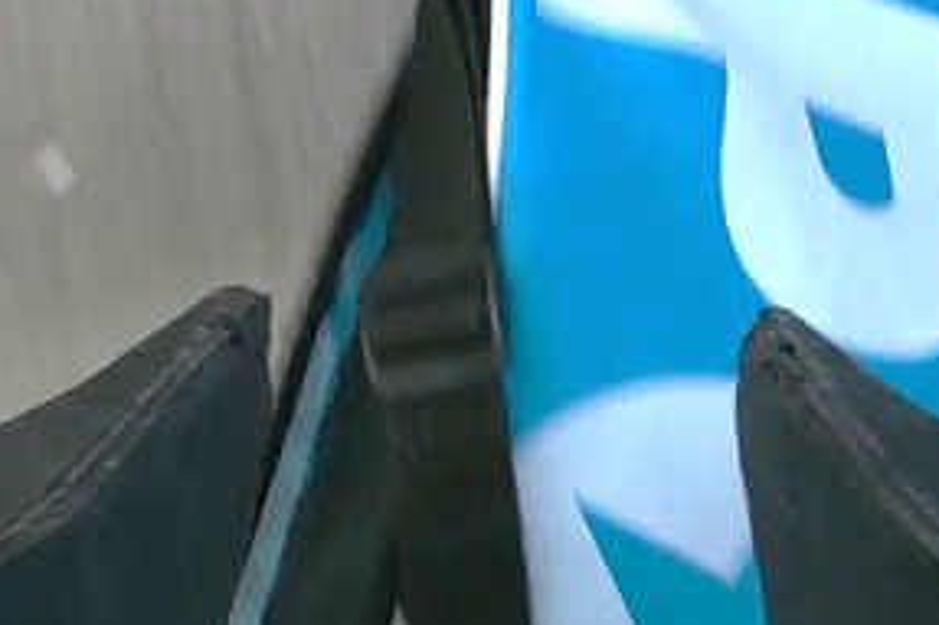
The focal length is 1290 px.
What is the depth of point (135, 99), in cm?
38.8
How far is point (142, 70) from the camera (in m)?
0.391
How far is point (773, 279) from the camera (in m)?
0.231
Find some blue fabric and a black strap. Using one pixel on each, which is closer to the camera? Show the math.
Blue fabric: pixel (878, 44), depth ≈ 25.5 cm
Black strap: pixel (433, 289), depth ≈ 19.4 cm
Depths: 19.4 < 25.5
Answer: black strap
